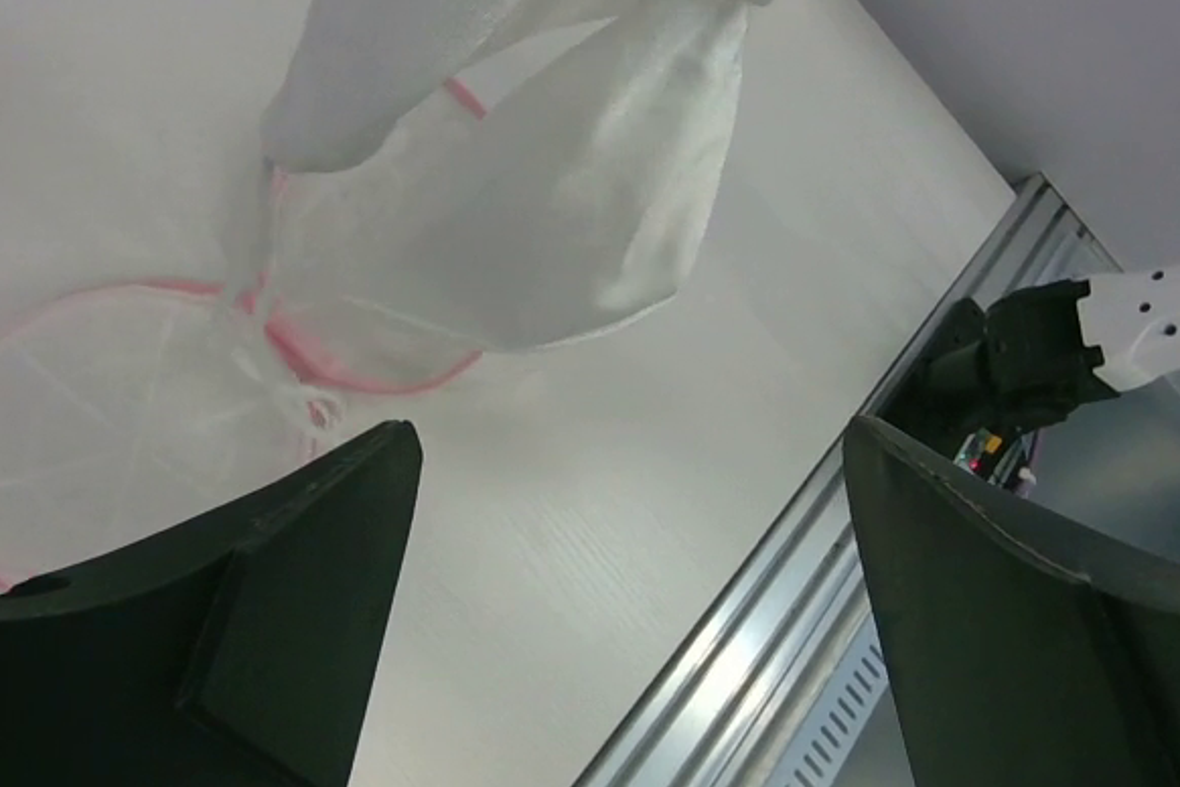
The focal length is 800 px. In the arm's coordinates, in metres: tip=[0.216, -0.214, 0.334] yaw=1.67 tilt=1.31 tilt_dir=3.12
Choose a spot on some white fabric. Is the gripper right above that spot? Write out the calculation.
White fabric: at (582, 183)
Where the gripper would land: (384, 592)
Error right in the image ≈ -0.004 m
Error up in the image ≈ 0.067 m
Image right, in the arm's axes = (cos(yaw), sin(yaw)) = (cos(1.67), sin(1.67)) = (-0.099, 0.995)
Image up, in the arm's axes = (-sin(yaw), cos(yaw)) = (-0.995, -0.099)
Move = error right * image right + error up * image up = -0.004 * (-0.099, 0.995) + 0.067 * (-0.995, -0.099) = (-0.066, -0.011) m
New position = tip + move = (0.216, -0.214) + (-0.066, -0.011) = (0.150, -0.225) m
Distance to move = sqrt((-0.066)^2 + (-0.011)^2) = 0.067 m
Lined up (within 0.02 m)? 0.067 >= 0.02, so no
